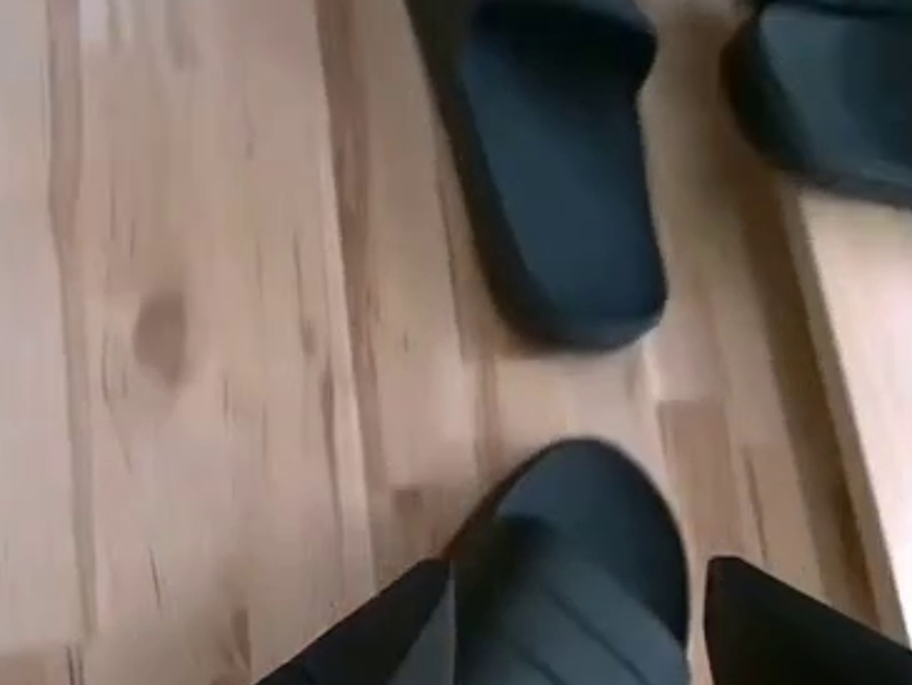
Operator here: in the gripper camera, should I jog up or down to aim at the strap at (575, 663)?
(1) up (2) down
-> 2
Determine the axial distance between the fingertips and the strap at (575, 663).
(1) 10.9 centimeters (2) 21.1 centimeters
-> 1
